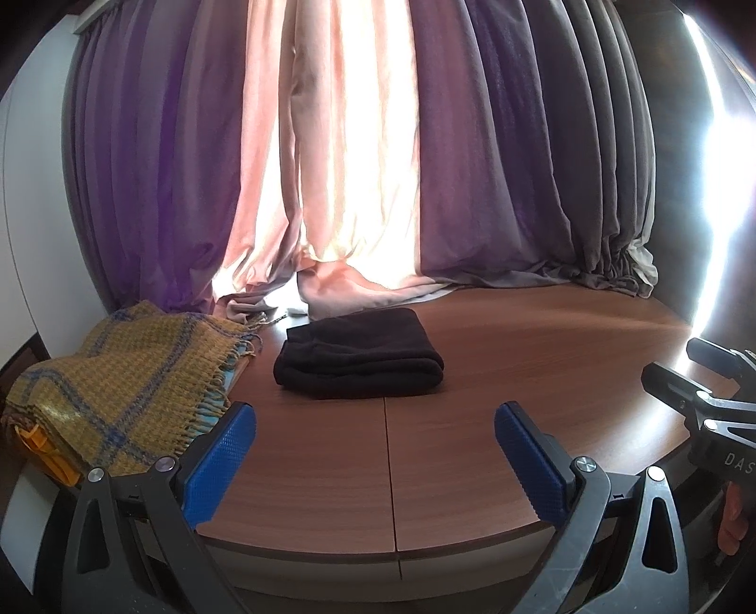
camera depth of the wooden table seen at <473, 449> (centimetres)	36.0
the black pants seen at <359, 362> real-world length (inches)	10.6
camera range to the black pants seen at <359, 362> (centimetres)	45.9
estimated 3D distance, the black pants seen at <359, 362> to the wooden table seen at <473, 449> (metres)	0.217
